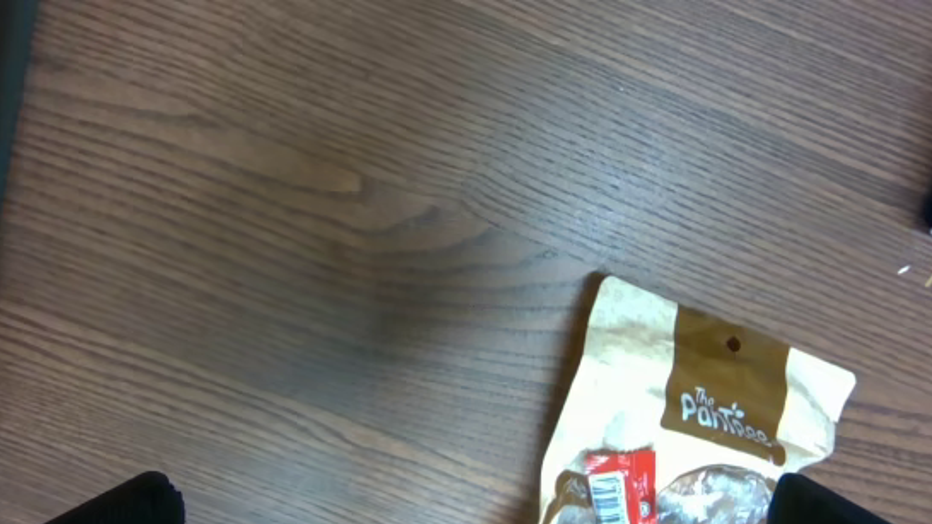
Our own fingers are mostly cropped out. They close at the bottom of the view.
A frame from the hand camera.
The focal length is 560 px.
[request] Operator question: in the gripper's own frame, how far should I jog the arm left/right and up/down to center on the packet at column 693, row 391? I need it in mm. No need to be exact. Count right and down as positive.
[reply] 110, 79
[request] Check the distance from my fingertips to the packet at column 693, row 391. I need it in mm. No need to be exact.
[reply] 201
